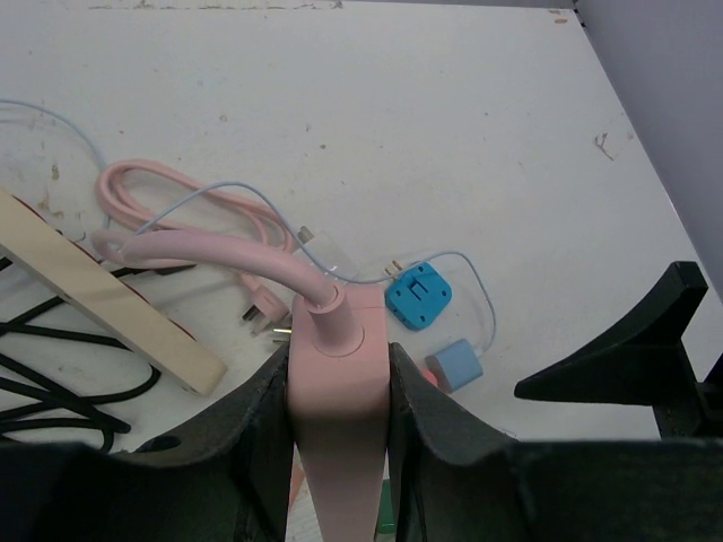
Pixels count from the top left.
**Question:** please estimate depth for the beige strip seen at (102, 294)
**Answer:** 30.9 cm

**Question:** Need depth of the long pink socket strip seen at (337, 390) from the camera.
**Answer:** 11.3 cm

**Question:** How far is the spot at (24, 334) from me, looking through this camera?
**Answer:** 34.1 cm

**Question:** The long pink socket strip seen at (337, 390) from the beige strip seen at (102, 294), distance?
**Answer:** 26.7 cm

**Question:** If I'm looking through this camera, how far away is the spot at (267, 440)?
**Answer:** 9.6 cm

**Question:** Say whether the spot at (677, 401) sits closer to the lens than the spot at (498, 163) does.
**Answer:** Yes

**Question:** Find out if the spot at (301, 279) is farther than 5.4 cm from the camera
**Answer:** Yes

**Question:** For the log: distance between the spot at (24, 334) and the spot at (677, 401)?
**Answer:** 44.9 cm

